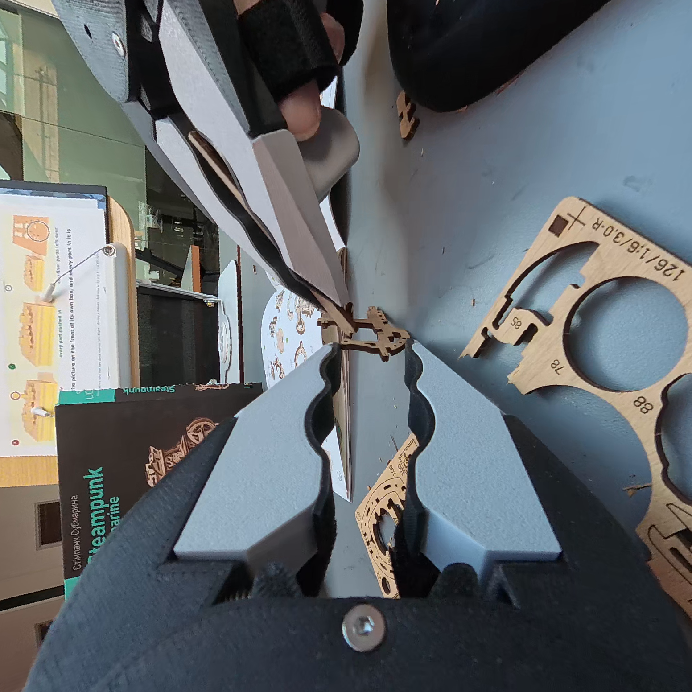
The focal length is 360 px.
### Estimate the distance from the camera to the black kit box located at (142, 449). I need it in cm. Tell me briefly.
Looks like 33.3 centimeters.

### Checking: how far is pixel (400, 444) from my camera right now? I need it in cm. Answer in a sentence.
It's about 16.6 centimeters away.

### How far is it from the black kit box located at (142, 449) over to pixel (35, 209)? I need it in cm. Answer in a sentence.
I get 30.9 centimeters.

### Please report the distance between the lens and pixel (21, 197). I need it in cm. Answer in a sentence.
I'd estimate 44.3 centimeters.

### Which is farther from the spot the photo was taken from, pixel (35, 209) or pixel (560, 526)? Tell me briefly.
Probably pixel (35, 209).

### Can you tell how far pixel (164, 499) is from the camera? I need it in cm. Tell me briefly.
Roughly 7.4 centimeters from the viewpoint.

